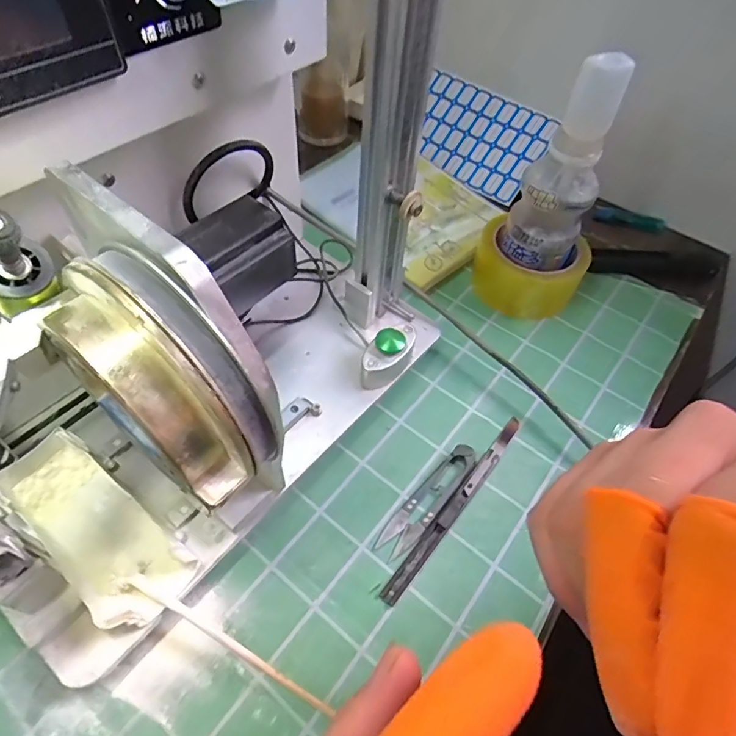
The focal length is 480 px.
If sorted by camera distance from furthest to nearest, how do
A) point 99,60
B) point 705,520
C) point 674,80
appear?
point 674,80 → point 99,60 → point 705,520

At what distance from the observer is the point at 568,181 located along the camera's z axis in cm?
38.0

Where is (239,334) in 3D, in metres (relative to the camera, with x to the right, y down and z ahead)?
(-0.052, -0.014, 0.195)

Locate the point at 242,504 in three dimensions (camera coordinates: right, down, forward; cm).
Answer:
(-7.8, 8.5, 29.9)

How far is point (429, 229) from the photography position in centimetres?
50.4

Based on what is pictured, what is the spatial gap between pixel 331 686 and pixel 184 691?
84mm

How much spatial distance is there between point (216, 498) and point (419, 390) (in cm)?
23.5

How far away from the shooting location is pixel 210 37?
0.26 m

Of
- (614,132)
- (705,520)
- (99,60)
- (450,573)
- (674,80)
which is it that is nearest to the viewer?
(705,520)

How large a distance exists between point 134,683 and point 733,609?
301 millimetres

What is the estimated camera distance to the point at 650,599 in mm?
118

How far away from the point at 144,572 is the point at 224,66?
30.0 cm

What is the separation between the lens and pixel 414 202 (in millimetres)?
314

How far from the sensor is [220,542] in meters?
0.30

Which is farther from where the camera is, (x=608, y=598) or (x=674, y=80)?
(x=674, y=80)

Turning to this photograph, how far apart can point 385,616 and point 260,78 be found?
0.35 m

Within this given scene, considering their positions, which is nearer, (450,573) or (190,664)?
(190,664)

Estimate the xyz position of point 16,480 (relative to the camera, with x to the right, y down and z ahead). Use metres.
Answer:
(-0.214, 0.068, 0.291)

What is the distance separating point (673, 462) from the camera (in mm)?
134

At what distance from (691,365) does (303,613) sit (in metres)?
0.51

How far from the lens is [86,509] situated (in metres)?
0.31

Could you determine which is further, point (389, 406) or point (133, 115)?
point (389, 406)

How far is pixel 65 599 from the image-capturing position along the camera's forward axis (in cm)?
26.9
